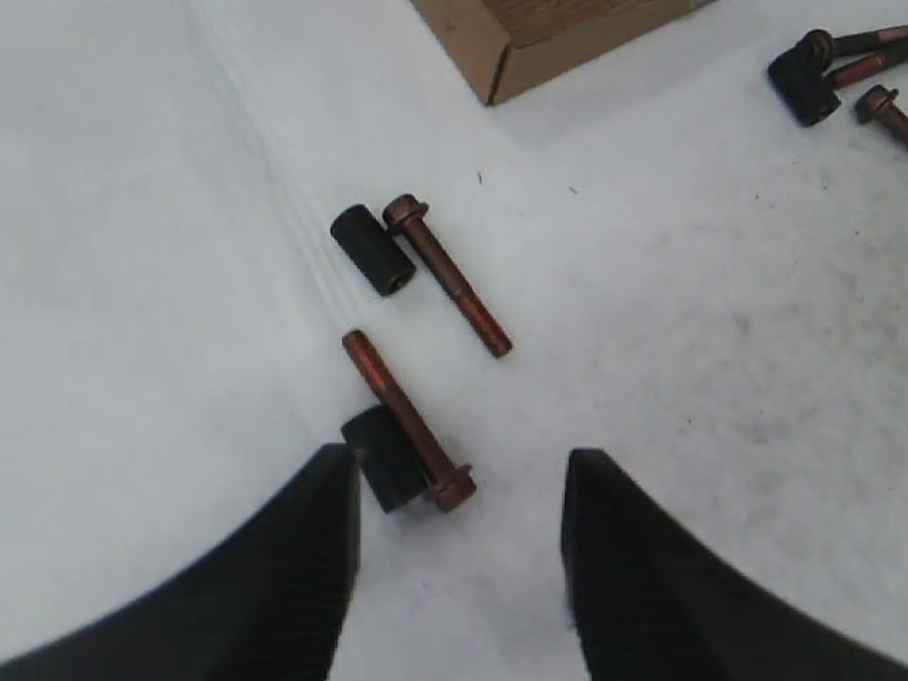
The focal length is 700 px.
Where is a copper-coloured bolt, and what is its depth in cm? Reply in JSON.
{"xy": [877, 105], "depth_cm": 33.3}
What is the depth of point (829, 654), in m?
0.063
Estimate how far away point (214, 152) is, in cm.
28.7
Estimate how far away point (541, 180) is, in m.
0.307
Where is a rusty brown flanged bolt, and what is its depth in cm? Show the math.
Location: (405, 213)
Opposite edges: (396, 199), (491, 352)
Span in the image = sqrt((491 - 396)^2 + (352 - 199)^2) = 180 px
Physical span: about 7.1 cm
Depth = focal length * physical span / span in the image = 700 * 7.1 / 180 = 27.6 cm
